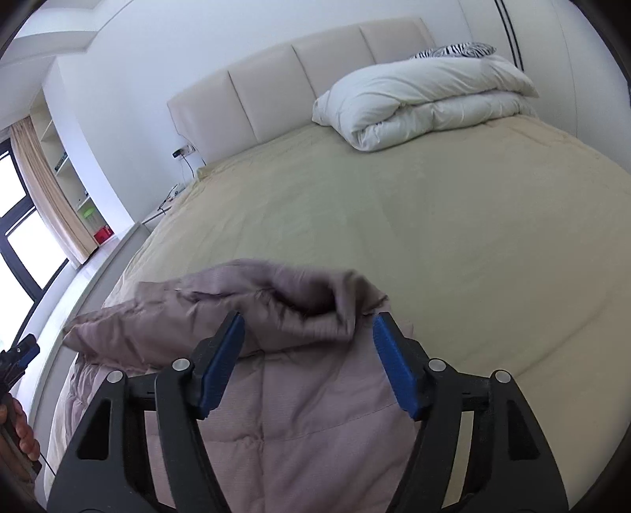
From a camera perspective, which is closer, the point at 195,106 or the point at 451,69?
the point at 451,69

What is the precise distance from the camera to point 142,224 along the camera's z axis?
1530mm

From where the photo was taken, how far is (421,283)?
273 millimetres

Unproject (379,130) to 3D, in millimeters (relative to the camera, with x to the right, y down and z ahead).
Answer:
(194, -331, 583)

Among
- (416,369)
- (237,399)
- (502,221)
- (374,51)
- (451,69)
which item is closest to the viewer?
(416,369)

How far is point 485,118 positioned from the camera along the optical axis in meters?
0.528

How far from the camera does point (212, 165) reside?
4.635 feet

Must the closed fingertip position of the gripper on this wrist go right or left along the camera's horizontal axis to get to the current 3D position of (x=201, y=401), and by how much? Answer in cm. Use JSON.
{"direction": "left", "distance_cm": 3.5}

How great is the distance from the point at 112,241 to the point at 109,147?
73.5 cm

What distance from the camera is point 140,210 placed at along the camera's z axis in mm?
1575

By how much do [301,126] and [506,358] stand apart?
144.1 cm

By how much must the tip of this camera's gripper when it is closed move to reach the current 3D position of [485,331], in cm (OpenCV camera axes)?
(17.8, 4.2, 6.1)

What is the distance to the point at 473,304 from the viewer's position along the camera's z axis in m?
0.220

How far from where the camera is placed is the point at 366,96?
0.562 m

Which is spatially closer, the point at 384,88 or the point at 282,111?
the point at 384,88

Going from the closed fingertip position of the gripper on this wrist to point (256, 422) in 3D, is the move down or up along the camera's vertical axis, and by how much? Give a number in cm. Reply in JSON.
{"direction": "down", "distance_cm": 13.1}

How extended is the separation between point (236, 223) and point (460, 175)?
0.534 metres

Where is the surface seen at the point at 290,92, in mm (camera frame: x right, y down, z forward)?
(-104, -926, 1193)

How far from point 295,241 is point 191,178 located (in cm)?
156.0

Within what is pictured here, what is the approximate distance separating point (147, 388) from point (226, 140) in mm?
1590

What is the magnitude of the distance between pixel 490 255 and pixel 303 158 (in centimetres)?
75.1

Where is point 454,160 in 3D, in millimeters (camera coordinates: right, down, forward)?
(332, -212, 452)

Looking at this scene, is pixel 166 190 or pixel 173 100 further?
pixel 166 190

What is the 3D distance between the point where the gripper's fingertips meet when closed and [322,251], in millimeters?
268

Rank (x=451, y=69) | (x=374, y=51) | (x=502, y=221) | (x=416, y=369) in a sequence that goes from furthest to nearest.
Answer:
(x=374, y=51) → (x=451, y=69) → (x=502, y=221) → (x=416, y=369)

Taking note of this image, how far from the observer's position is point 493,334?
183 millimetres

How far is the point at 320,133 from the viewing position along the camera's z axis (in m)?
1.084
